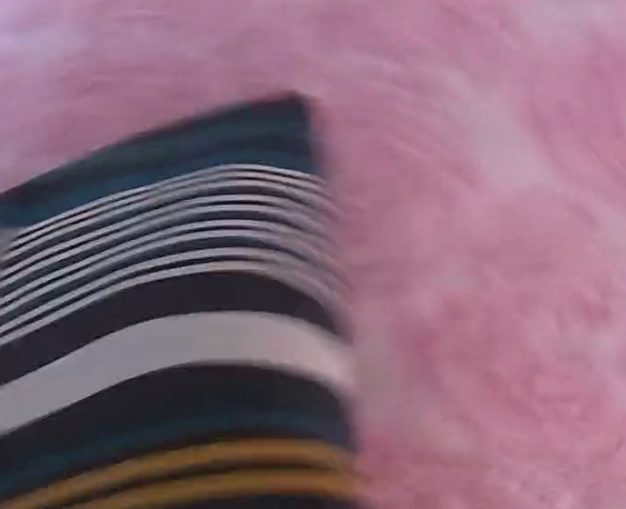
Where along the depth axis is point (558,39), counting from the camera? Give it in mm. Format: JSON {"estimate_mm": 367}
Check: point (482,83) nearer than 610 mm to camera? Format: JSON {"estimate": true}
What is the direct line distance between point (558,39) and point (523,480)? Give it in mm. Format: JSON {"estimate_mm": 263}
